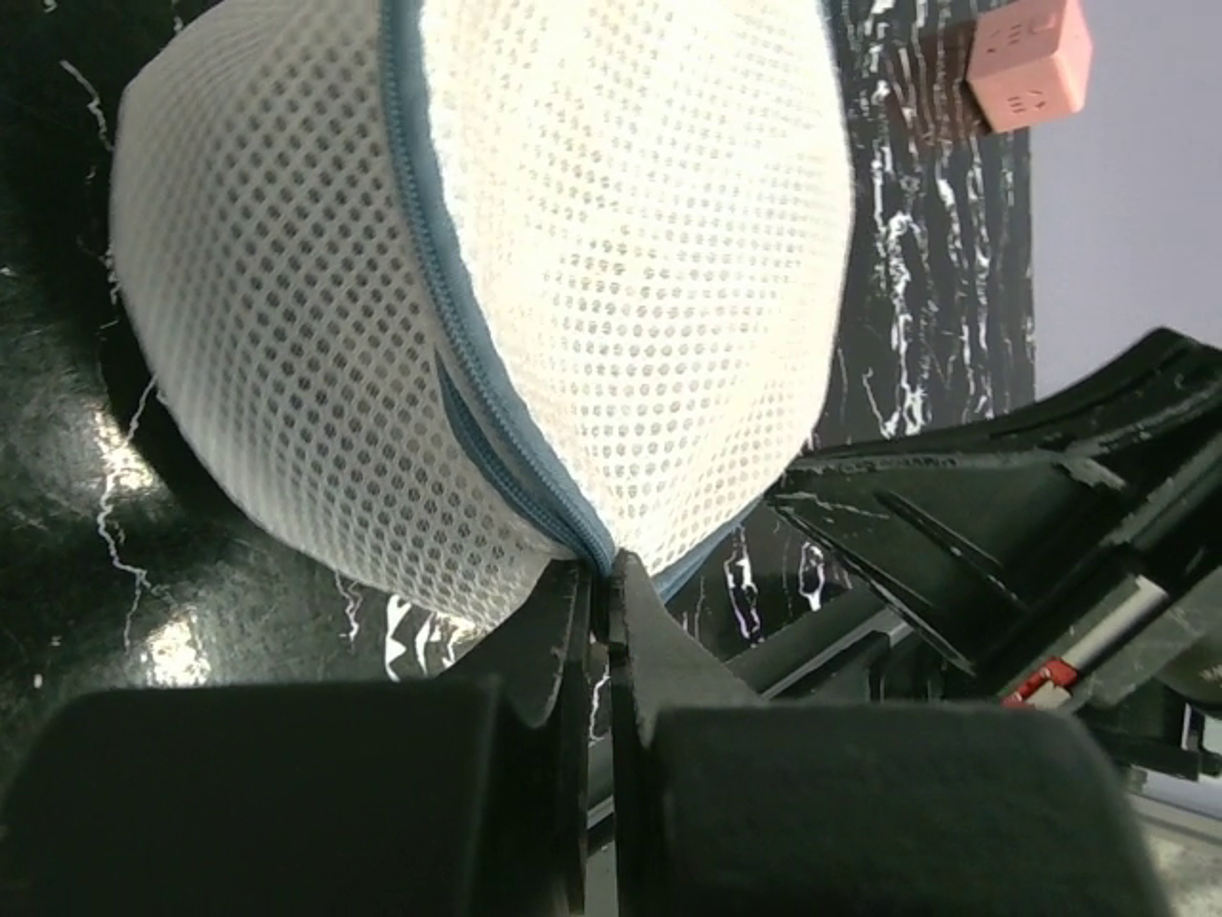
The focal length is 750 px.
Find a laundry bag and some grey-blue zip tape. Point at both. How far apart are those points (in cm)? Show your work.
Laundry bag: pixel (587, 230), depth ≈ 14.2 cm
Grey-blue zip tape: pixel (405, 85), depth ≈ 10.1 cm
Gap across the image ≈ 2.4 cm
Depth gap = 14.2 - 10.1 = 4.1 cm
Total distance = √(gap across the image² + depth gap²) = √(2.4² + 4.1²) = 4.8 cm
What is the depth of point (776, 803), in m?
0.032
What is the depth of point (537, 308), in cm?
13.6
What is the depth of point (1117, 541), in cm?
18.2
